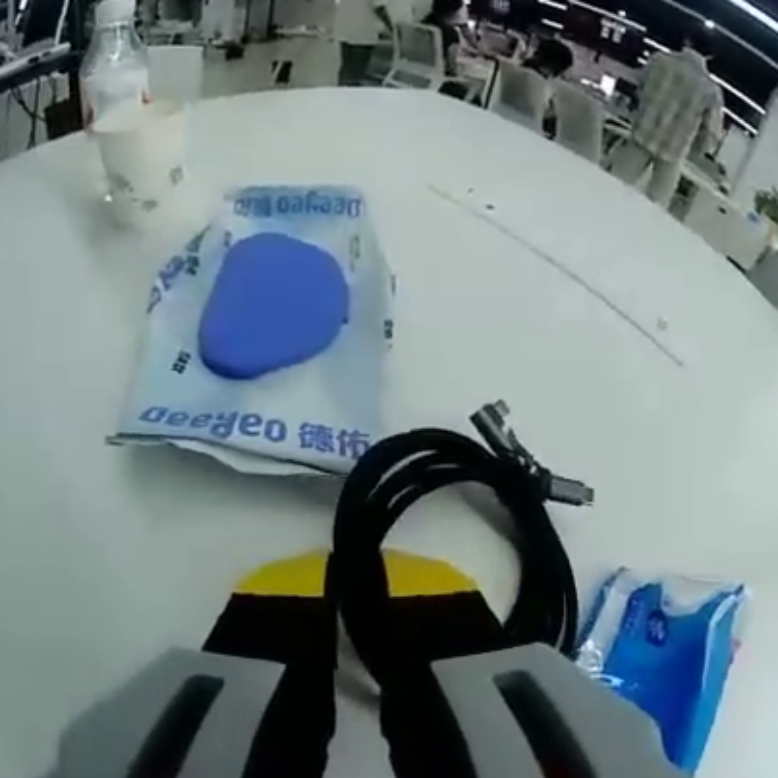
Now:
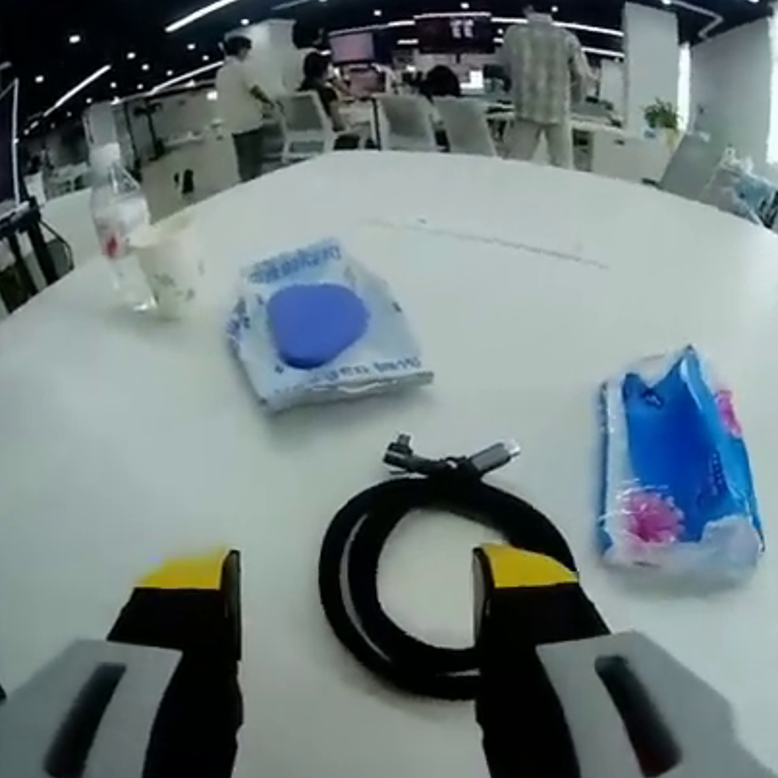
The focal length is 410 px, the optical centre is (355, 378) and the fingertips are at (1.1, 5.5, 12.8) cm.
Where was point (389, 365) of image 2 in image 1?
[321, 437]
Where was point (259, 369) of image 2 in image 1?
[156, 352]
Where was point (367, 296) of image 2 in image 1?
[360, 288]
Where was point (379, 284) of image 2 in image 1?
[383, 278]
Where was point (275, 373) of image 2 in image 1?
[170, 370]
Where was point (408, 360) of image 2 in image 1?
[354, 436]
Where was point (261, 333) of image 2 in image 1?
[204, 287]
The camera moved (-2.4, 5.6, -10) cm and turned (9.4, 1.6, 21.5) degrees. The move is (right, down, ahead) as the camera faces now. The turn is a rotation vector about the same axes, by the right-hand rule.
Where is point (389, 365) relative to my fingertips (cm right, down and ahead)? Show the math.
In image 1: (321, 437)
Lens distortion: small
Corrected for the turn = (321, 437) rotated by (-9.4, -1.6, -21.5) degrees = (346, 518)
Shift in y = 518 - 365 = 153 px
Pixels from centre = 518 - 378 = 140 px
Depth = (focal length * move down - pixels from centre * move ahead) / shift = (410 * 5.6 - 140 * (-10)) / 153 = (2296 - (-1400)) / 153 = 3696 / 153 = 24.2 cm
Right of the camera = (x - centre x) * depth / focal length = (389 - 355) * 24.2 / 410 = 2.0 cm
Down from the camera = (y - centre y) * depth / focal length = (365 - 378) * 24.2 / 410 = -0.8 cm
From the fingertips = (right, down, depth) - fingertips = (2.0, -0.8, 24.2) - (1.1, 5.5, 12.8) = (0.9, -6.3, 11.4) cm
Between the fingers? no
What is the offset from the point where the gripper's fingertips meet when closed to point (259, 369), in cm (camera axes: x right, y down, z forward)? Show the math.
In image 1: (156, 352)
Lens distortion: noticeable, but triangulation still works here
Corrected for the turn = (156, 352) rotated by (-9.4, -1.6, -21.5) degrees = (155, 498)
Shift in y = 498 - 369 = 129 px
Pixels from centre = 498 - 378 = 120 px
Depth = (focal length * move down - pixels from centre * move ahead) / shift = (410 * 5.6 - 120 * (-10)) / 129 = (2296 - (-1200)) / 129 = 3496 / 129 = 27.1 cm
Right of the camera ≈ -6.5 cm
Down from the camera ≈ -0.6 cm
From the fingertips = (right, down, depth) - fingertips = (-6.5, -0.6, 27.1) - (1.1, 5.5, 12.8) = (-7.6, -6.1, 14.3) cm
Between the fingers? no
